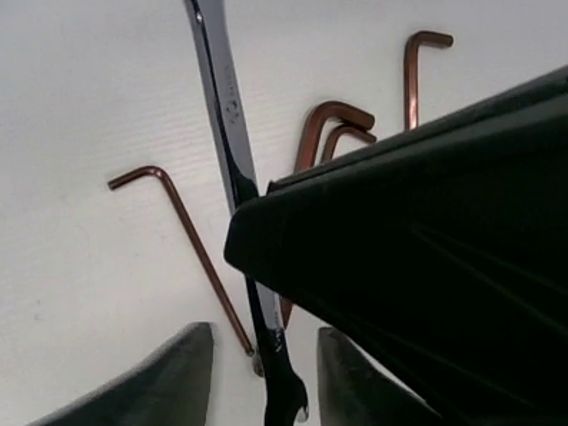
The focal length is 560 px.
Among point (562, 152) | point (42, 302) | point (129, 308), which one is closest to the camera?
point (562, 152)

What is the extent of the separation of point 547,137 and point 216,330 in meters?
0.270

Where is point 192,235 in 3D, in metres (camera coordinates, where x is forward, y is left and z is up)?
(0.310, 0.050, -0.013)

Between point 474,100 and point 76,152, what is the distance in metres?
0.284

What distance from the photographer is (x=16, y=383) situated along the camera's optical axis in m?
0.266

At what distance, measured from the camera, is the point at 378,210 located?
85 mm

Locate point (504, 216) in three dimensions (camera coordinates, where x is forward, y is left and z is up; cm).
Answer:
(7.6, -3.0, -0.1)

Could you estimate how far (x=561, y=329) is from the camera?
0.076 meters

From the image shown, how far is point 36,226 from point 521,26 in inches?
15.08

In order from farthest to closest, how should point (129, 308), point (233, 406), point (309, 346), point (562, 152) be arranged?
point (309, 346) > point (233, 406) > point (129, 308) > point (562, 152)

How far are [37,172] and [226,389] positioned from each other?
0.156m

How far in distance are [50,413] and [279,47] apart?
0.788ft

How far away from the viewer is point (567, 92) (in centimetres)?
8.0

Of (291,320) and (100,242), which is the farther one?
(291,320)

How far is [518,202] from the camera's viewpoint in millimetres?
74

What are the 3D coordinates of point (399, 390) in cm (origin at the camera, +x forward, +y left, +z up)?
(9.4, -2.0, -3.1)

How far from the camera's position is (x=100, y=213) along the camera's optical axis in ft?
0.949

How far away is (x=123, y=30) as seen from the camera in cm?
29.9

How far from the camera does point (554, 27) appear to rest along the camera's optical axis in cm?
46.8

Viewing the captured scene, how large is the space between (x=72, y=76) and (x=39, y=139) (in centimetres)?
3.6

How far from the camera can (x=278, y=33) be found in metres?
0.343

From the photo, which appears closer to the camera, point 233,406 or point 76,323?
point 76,323
